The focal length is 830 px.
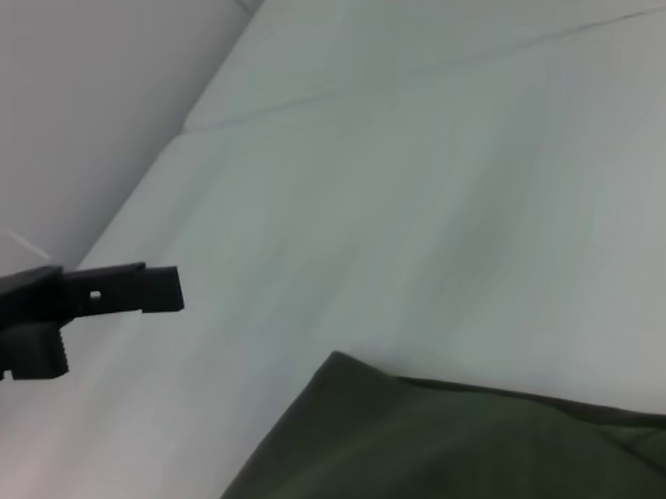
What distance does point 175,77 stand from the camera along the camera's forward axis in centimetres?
100.1

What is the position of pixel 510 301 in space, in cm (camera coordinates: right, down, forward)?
(8.6, 2.5, 40.1)

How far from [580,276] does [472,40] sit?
263 mm

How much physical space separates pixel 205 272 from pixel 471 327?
1.001ft

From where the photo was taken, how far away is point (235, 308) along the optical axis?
0.592 metres

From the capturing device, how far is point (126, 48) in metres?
0.964

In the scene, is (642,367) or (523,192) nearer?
(642,367)

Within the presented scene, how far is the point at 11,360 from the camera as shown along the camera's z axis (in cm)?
35.0

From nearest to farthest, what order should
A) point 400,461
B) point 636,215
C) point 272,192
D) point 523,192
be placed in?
1. point 400,461
2. point 636,215
3. point 523,192
4. point 272,192

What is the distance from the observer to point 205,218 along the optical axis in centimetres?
73.3

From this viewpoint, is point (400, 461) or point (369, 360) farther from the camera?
point (369, 360)

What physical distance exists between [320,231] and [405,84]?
0.447ft

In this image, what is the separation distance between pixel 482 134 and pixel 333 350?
16.0cm

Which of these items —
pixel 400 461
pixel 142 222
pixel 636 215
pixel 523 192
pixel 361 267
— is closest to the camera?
pixel 400 461

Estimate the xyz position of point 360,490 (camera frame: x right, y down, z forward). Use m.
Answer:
(0.010, 0.090, 0.313)

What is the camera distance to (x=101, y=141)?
0.960 meters

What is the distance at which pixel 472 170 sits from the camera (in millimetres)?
489

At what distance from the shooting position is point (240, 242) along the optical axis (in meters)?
0.653

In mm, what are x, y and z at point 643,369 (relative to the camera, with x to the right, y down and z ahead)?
(122, 47, 327)

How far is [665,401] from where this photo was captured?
313 mm

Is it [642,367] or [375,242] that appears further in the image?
[375,242]

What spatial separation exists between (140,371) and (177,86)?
46.9 centimetres

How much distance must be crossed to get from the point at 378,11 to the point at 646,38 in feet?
1.102
